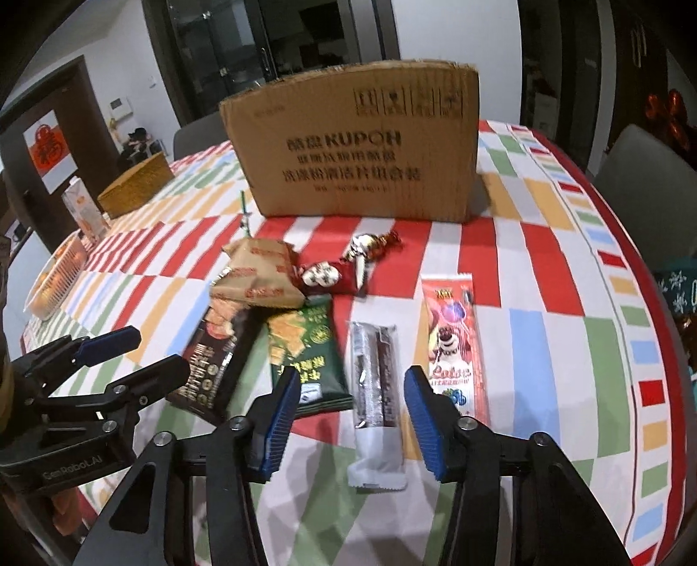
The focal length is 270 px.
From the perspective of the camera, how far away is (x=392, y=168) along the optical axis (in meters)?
0.211

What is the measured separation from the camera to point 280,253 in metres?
0.205

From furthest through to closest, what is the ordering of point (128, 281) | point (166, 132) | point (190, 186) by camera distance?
point (166, 132)
point (190, 186)
point (128, 281)

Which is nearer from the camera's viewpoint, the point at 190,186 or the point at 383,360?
the point at 383,360

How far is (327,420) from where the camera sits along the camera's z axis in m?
0.151

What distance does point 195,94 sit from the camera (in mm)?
1257

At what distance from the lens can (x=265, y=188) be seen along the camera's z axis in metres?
0.264

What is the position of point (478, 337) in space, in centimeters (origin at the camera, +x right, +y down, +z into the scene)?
(8.3, 2.5, 16.3)

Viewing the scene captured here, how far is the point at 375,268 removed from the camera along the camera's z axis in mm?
222

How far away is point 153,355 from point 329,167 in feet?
0.802

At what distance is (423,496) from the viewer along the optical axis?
4.48 inches

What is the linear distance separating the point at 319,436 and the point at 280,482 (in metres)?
0.039

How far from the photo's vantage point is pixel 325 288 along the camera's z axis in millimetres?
203

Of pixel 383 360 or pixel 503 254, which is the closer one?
pixel 383 360

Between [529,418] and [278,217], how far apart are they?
312 mm

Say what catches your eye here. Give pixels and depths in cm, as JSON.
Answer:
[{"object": "grey-and-white wrapper", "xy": [375, 405], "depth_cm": 13.7}]

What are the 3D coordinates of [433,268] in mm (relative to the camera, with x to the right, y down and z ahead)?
(66, -25, 213)

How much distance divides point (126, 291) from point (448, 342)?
1.299 feet
